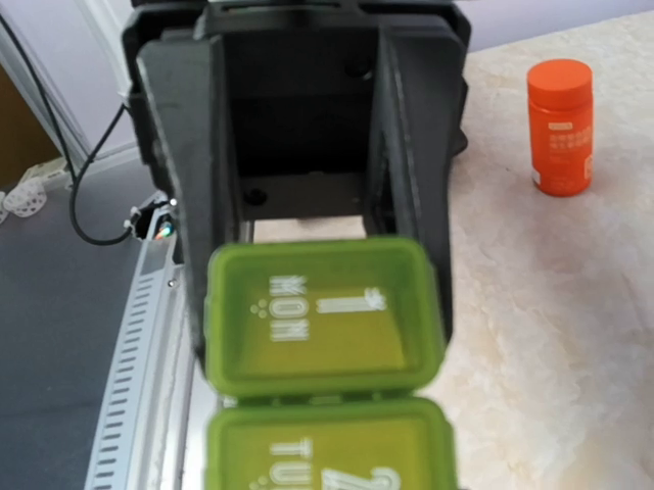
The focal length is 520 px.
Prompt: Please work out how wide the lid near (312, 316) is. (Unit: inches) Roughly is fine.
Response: I'd say 1 inch.

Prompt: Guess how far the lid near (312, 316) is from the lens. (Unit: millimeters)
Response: Somewhere near 86 millimeters.

